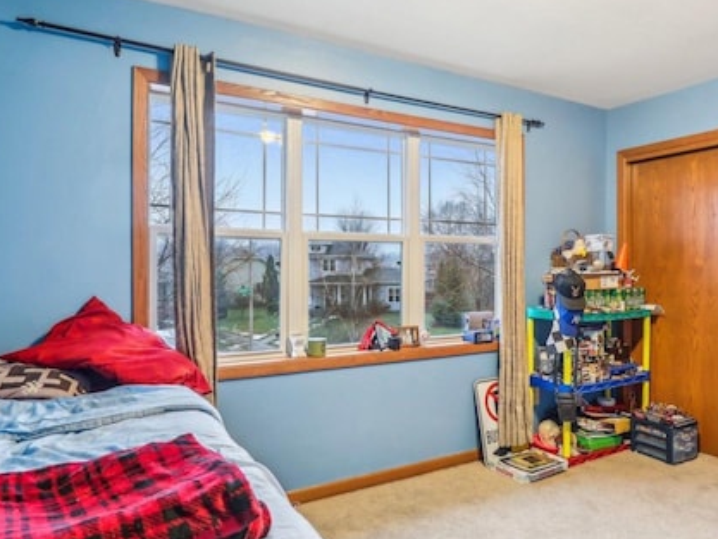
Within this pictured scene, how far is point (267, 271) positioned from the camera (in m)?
2.94

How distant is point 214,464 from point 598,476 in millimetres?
2816

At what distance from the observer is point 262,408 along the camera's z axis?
108 inches

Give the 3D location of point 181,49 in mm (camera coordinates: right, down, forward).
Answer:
(-820, -1027, 2501)

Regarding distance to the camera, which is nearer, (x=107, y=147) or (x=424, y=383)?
(x=107, y=147)

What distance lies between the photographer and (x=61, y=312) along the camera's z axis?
236 centimetres

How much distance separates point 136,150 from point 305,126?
0.92 meters

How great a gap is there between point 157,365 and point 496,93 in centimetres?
273

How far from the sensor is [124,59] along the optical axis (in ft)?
8.16

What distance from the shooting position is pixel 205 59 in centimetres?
256

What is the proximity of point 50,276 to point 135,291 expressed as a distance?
34 centimetres

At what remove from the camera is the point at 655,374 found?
3.71 meters

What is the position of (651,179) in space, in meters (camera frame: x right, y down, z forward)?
(2.20, -0.67, 3.77)

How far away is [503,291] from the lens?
3.37 m

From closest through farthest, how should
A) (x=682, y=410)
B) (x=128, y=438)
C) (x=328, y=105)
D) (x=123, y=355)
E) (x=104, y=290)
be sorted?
(x=128, y=438)
(x=123, y=355)
(x=104, y=290)
(x=328, y=105)
(x=682, y=410)

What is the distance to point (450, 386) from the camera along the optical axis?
10.8ft

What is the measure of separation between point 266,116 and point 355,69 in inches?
23.0

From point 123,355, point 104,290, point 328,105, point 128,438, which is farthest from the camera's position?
point 328,105

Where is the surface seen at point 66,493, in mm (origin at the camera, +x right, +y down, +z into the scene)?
(-537, 413, 988)

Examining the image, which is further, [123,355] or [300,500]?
[300,500]

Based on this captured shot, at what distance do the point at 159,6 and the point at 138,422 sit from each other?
2.01 m

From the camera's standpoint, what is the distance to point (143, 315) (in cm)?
250

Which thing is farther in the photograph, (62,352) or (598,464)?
(598,464)
